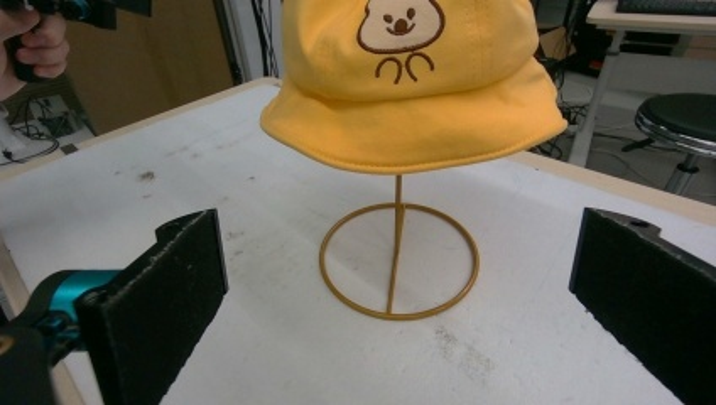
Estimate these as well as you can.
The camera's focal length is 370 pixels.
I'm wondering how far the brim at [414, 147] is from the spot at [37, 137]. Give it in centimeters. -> Roughly 241.8 cm.
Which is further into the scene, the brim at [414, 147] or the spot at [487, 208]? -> The spot at [487, 208].
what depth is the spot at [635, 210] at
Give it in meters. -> Roughly 0.413 m.
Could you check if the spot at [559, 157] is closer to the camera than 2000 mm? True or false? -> True.
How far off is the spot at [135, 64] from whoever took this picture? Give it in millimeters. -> Roughly 1753 mm.
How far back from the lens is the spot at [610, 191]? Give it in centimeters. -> Roughly 44.7 cm.
